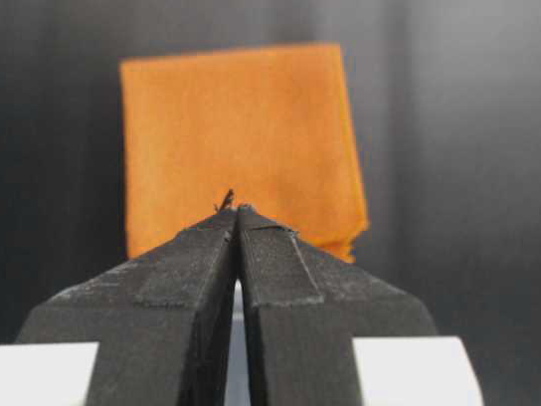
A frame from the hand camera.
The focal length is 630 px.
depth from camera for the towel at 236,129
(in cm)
41.6 cm
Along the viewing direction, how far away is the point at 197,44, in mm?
445 mm
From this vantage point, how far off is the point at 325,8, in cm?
45.3 cm
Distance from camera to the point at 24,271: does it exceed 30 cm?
Yes
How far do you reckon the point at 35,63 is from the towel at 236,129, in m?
0.157 m
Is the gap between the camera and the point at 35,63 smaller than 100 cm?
Yes
